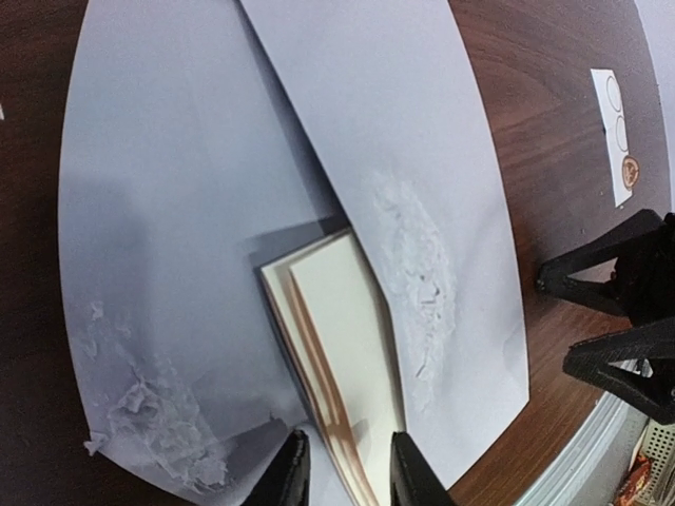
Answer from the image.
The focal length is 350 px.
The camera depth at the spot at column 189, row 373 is 8.2 centimetres.
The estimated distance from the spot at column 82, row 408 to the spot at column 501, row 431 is 19.3 centimetres.
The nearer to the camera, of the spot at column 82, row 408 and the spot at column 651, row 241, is the spot at column 82, row 408.
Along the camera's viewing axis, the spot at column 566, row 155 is 18.0 centimetres out.
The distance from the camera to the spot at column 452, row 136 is 12.6 centimetres.
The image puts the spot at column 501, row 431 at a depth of 17.0 centimetres.
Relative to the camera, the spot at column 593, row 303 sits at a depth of 16.9 centimetres.
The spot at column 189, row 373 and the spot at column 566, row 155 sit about 22.0 centimetres from each other.
